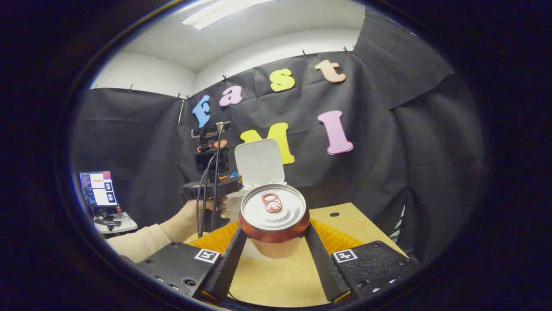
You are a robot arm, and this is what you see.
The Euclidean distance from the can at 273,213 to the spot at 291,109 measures 89 cm.
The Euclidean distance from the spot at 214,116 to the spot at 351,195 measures 124 cm.
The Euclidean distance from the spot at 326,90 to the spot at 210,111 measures 97 cm.
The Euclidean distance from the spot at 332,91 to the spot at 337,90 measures 4 cm.
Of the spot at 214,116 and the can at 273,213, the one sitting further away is the spot at 214,116.
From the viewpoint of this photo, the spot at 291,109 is 87 cm away.
